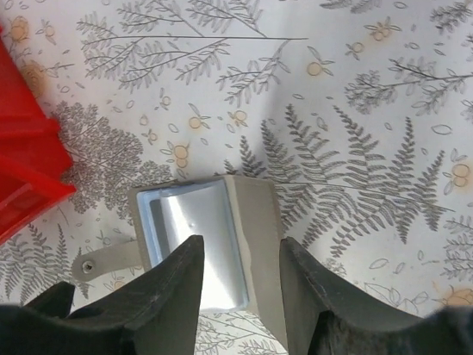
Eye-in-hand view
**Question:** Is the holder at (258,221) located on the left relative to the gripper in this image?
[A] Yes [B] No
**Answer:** [B]

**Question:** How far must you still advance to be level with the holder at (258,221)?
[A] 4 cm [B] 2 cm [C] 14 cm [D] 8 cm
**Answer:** [D]

